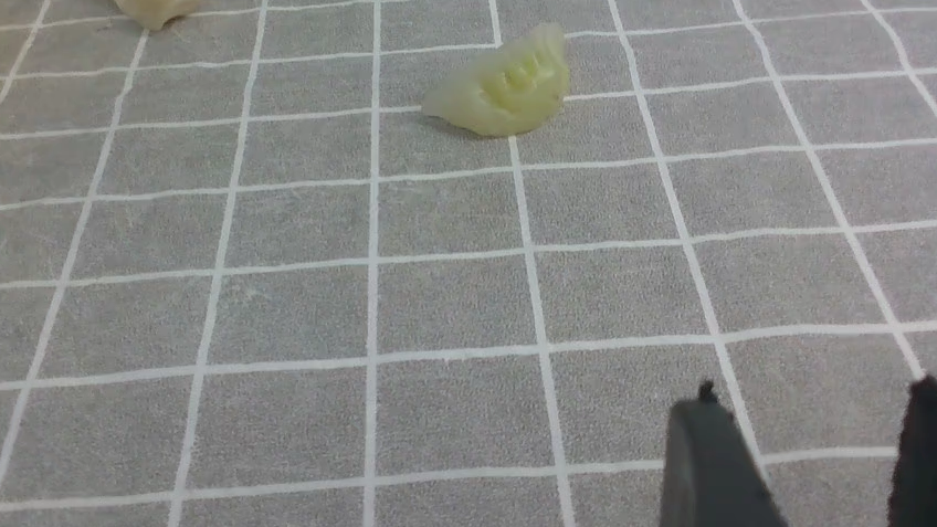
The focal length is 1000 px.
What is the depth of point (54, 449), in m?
0.272
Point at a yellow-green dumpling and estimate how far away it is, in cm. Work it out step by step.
Location: (504, 85)
Endpoints: (447, 123), (567, 62)
Apparent size = sqrt((567 - 447)^2 + (123 - 62)^2) = 135 px
Physical size: about 4.9 cm
Distance = focal length * physical size / apparent size = 1000 * 4.9 / 135 = 36.3 cm
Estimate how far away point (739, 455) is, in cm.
9.6
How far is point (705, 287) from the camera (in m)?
0.297
